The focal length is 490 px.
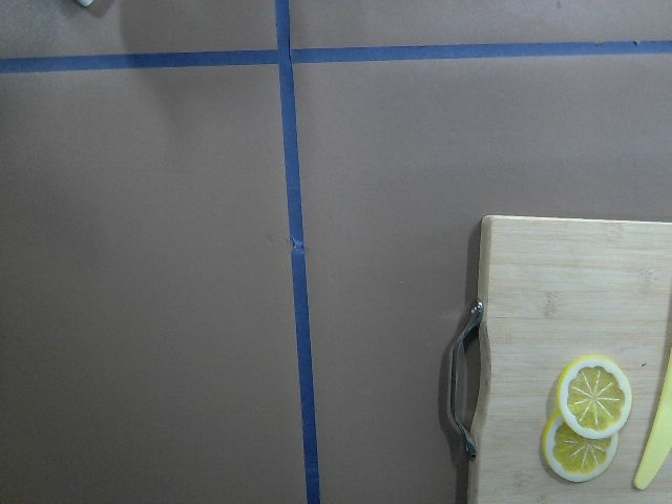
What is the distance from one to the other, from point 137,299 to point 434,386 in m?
0.226

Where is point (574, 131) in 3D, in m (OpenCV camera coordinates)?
(0.181, -0.094, 0.371)

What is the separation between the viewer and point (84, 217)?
1.118ft

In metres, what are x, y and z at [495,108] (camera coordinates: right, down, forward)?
(0.118, -0.109, 0.364)

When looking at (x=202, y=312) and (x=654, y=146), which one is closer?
(x=202, y=312)

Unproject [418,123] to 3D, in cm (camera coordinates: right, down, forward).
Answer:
(6.0, -9.7, 36.0)

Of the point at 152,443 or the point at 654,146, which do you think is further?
the point at 654,146

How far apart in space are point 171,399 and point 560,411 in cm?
28.1

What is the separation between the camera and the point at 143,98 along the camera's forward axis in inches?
13.43

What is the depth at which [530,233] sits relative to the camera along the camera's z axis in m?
0.355

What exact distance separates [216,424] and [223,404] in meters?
0.015

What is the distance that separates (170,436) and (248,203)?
0.177 m

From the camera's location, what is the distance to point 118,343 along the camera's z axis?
34.6 cm

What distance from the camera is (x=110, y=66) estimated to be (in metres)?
0.338

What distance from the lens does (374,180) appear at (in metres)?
0.358

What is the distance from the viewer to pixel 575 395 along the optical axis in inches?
14.00

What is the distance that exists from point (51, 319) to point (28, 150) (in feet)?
0.388

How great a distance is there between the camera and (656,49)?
374 mm

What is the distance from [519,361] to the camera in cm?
35.7

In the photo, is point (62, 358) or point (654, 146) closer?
point (62, 358)

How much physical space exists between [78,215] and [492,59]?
32.0cm
